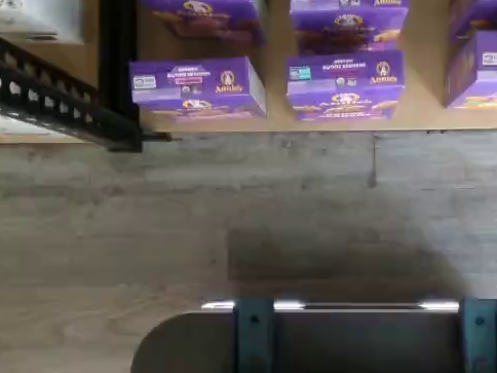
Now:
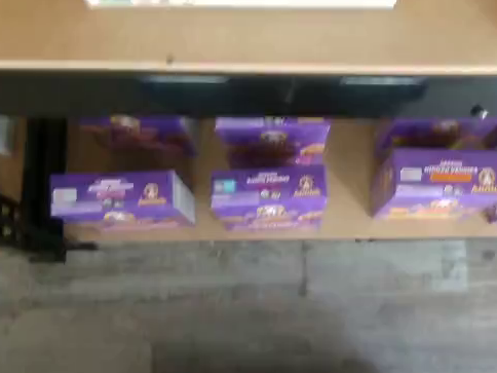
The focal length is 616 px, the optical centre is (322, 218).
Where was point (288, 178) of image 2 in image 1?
[364, 64]
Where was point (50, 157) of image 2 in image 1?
[124, 46]
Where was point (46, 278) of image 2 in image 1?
[125, 167]
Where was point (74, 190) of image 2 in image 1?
[152, 77]
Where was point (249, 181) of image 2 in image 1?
[325, 67]
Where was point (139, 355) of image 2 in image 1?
[215, 240]
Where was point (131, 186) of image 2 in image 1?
[208, 74]
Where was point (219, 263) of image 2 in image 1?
[289, 154]
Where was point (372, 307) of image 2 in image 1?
[441, 199]
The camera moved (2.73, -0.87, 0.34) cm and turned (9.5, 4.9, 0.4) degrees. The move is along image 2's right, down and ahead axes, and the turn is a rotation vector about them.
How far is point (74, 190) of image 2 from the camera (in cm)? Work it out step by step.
Same point in image 1: (152, 77)
Lens distortion: small
Without the rotation = (152, 77) rotated by (-9.5, -4.9, -0.4) degrees = (98, 181)
Parallax in x = 98 − 74 = 24 px
Pixels from centre = 98 − 322 = -224 px
Depth = (focal length × move right − pixels from centre × move ahead) / parallax = (616 × 2.73 − (-224) × 0.34) / 24 = (1681.68 − (-76.16)) / 24 = 1757.84 / 24 = 73.2 cm
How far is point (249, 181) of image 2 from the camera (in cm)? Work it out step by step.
Same point in image 1: (325, 67)
Lens distortion: small
Without the rotation = (325, 67) rotated by (-9.5, -4.9, -0.4) degrees = (272, 172)
Parallax in x = 272 − 249 = 23 px
Pixels from centre = 272 − 322 = -50 px
Depth = (focal length × move right − pixels from centre × move ahead) / parallax = (616 × 2.73 − (-50) × 0.34) / 23 = (1681.68 − (-17)) / 23 = 1698.68 / 23 = 73.9 cm
